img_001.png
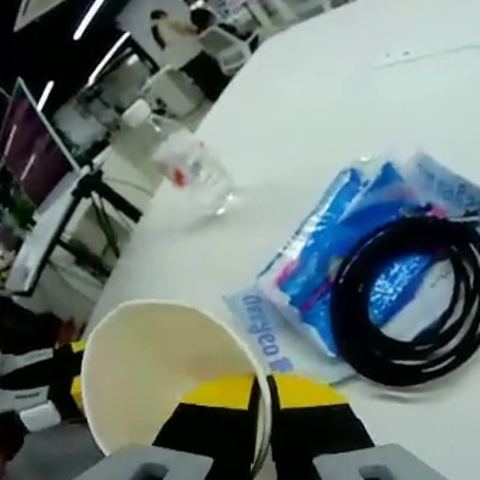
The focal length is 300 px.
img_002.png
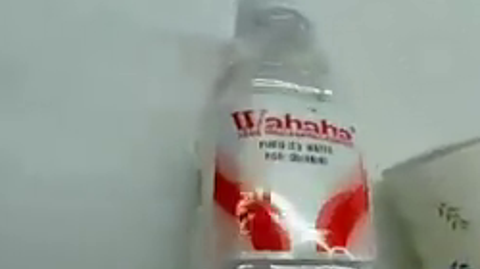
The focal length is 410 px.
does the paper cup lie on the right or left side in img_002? Right.
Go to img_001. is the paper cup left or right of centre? Left.
